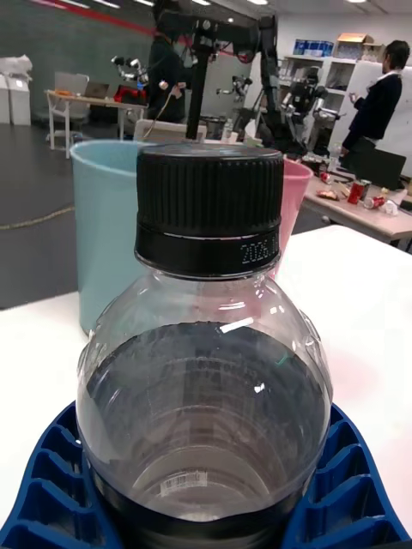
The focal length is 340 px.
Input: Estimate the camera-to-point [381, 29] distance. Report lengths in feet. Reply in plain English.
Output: It's 19.2 ft away.
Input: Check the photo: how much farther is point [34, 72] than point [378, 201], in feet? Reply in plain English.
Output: Something like 12.7 ft.
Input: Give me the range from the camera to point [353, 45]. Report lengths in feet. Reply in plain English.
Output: Around 19.5 ft.
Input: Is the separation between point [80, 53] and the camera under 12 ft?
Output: no
